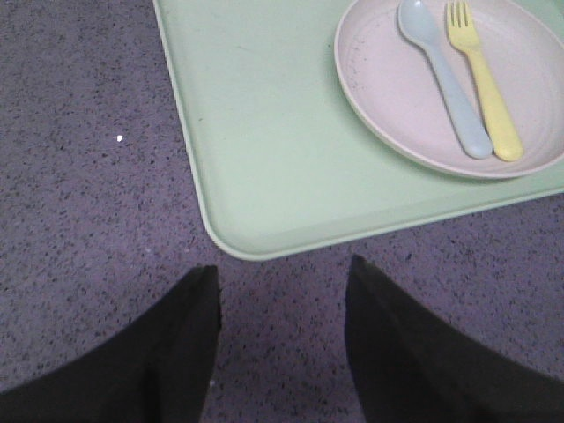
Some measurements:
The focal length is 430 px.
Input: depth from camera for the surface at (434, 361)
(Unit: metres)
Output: 0.070 metres.
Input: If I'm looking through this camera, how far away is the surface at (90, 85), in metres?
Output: 0.317 metres.
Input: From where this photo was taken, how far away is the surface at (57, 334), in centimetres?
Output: 23.9 centimetres.
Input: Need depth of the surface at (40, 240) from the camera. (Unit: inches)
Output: 10.3 inches.
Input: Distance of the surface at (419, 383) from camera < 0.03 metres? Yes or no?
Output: No.
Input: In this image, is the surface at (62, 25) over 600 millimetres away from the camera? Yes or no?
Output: No.
